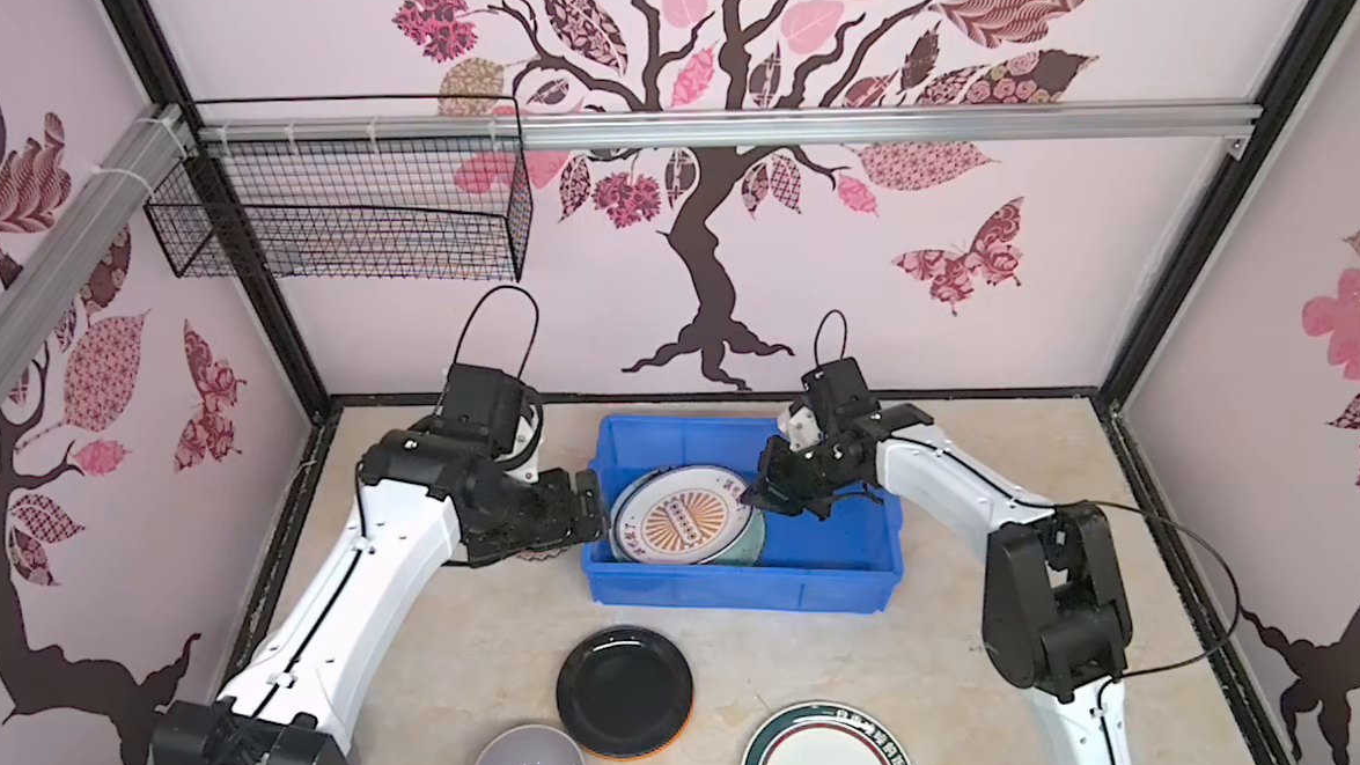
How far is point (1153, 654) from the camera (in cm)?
97.9
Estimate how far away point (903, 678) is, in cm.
95.7
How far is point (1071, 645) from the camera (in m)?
0.63
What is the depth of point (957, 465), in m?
0.72
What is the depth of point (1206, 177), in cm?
102.0
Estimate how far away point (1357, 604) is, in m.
0.84
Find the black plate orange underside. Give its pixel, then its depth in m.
(624, 691), 0.929 m
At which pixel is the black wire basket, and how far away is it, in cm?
(240, 208), 99.1 cm
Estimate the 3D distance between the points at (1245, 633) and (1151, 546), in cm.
14.3
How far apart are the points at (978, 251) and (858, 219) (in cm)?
18.3
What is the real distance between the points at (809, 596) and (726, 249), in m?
0.46
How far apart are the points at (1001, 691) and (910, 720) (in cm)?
11.4
